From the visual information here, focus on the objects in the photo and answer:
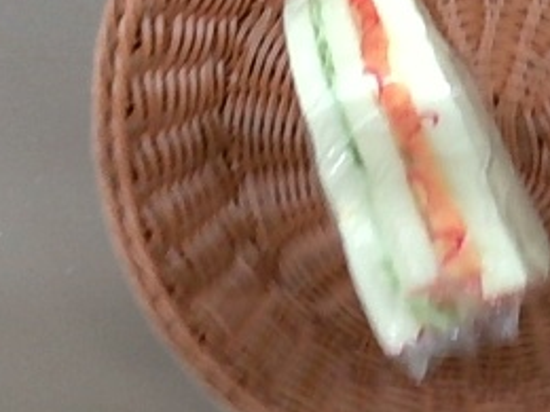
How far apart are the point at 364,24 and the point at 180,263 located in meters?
0.125

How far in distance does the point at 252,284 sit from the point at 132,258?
54 mm

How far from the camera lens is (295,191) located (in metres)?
0.351

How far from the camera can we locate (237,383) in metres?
0.338

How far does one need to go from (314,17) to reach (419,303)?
12.0 centimetres

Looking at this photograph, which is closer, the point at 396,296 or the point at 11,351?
the point at 396,296

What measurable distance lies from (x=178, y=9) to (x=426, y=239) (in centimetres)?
14.1

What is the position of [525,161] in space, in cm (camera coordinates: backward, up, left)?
(-32.1, 1.8, -10.1)

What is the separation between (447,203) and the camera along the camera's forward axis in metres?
0.234

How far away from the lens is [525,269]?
0.734ft

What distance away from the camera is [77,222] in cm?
39.9

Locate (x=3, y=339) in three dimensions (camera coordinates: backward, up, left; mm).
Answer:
(-427, -65, 128)

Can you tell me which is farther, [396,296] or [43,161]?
[43,161]

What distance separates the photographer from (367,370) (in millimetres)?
361

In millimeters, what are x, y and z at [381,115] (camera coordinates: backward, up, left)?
(-259, 29, -34)

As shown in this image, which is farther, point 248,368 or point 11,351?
point 11,351

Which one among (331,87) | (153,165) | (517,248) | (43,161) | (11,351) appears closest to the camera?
(517,248)

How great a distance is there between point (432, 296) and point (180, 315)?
0.448ft

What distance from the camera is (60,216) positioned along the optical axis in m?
0.401

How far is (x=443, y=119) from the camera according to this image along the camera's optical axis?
0.247 metres

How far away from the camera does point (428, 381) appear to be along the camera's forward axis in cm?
35.7

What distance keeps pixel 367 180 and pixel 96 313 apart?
0.202 metres

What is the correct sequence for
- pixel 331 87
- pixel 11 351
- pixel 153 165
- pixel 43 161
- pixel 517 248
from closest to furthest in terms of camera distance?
pixel 517 248, pixel 331 87, pixel 153 165, pixel 43 161, pixel 11 351
